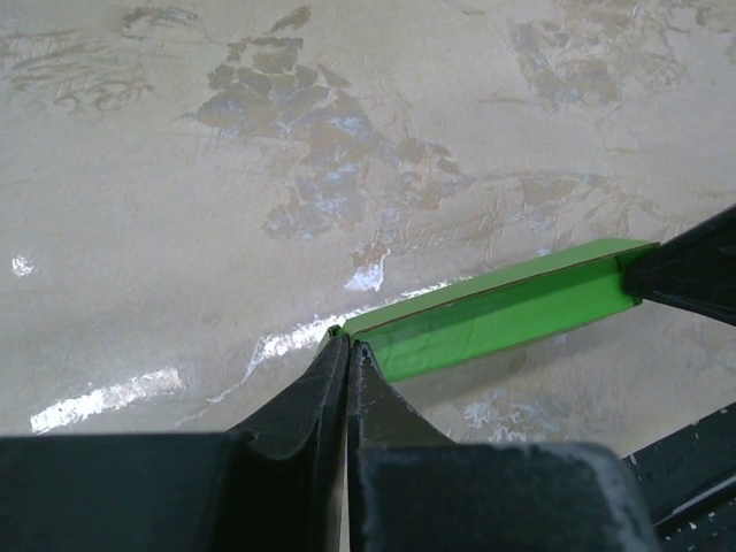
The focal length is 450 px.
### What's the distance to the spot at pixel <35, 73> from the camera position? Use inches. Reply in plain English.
In this image, the depth of the spot at pixel <35, 73> is roughly 10 in.

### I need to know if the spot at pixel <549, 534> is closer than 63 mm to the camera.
Yes.

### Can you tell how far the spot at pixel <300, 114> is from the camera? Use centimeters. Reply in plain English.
The spot at pixel <300, 114> is at a depth of 28 cm.

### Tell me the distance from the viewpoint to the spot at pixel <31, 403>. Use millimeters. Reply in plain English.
The estimated depth of the spot at pixel <31, 403> from the camera is 205 mm.

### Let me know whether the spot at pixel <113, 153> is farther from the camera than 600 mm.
No.

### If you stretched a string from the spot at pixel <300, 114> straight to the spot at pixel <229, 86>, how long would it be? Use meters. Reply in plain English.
The direct distance between the spot at pixel <300, 114> and the spot at pixel <229, 86> works out to 0.05 m.

